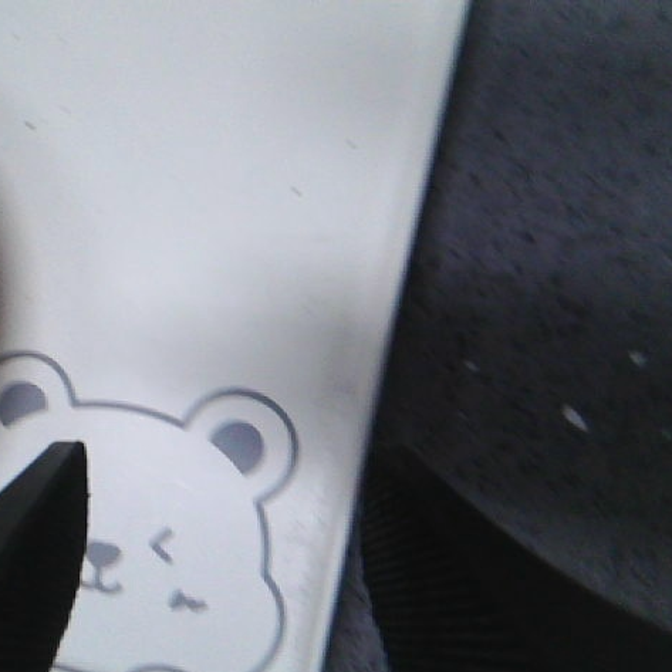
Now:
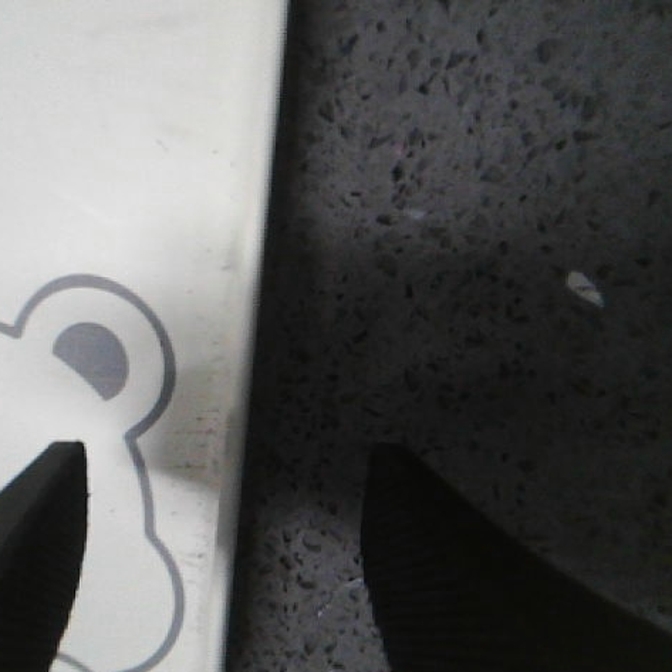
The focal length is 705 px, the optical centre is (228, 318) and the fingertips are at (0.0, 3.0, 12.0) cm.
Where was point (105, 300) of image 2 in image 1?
[254, 406]
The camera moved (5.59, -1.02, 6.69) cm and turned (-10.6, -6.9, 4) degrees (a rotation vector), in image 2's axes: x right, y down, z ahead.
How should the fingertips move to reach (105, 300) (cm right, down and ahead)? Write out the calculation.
In image 1: (254, 406)
Lens distortion: small
Corrected for the turn = (254, 406) rotated by (10.6, 6.9, -4) degrees = (341, 270)
Shift in x = 341 − 105 = 236 px
Pixels from centre = 341 − 228 = 113 px
Depth = (focal length × move right − pixels from centre × move ahead) / shift = (705 × 5.59 − 113 × 6.69) / 236 = (3940.95 − 755.97) / 236 = 3184.98 / 236 = 13.5 cm
Right of the camera = (x − centre x) × depth / focal length = (105 − 228) × 13.5 / 705 = -2.4 cm
Down from the camera = (y − centre y) × depth / focal length = (300 − 318) × 13.5 / 705 = -0.3 cm
Offset = (right, down, depth) − fingertips = (-2.4, -0.3, 13.5) − (0.0, 3.0, 12.0) = (-2.4, -3.3, 1.5) cm
Would closing now pinch that exact spot? no
